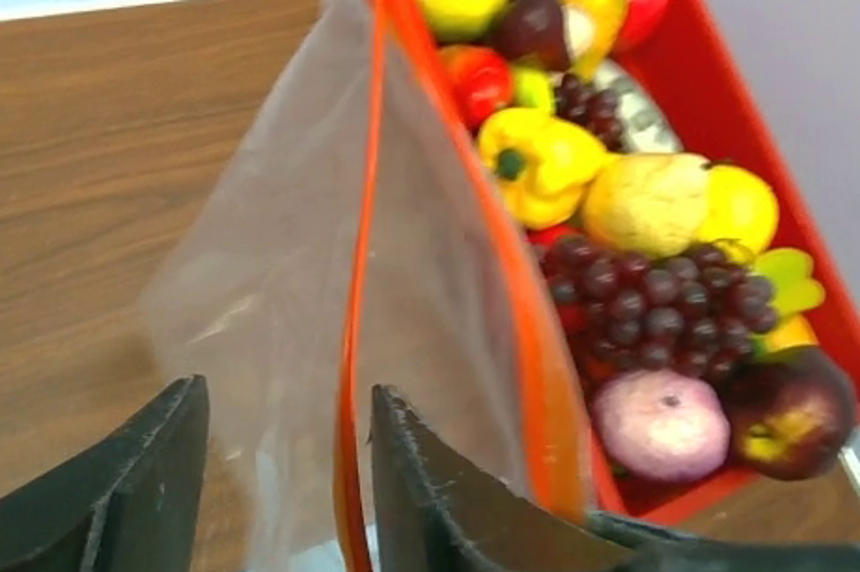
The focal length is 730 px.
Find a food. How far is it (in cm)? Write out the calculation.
Location: (790, 403)
Edges: (776, 353), (807, 476)
Size in pixels = √((807 − 776)² + (476 − 353)²) = 127 px
Physical size ≈ 7.6 cm
Depth = focal length × physical size / size in pixels = 730 × 7.6 / 127 = 43.7 cm
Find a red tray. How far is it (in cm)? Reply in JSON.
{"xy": [681, 66], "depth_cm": 62.0}
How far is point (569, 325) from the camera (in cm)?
45.8
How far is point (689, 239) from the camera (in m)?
0.465
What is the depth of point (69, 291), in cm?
44.0
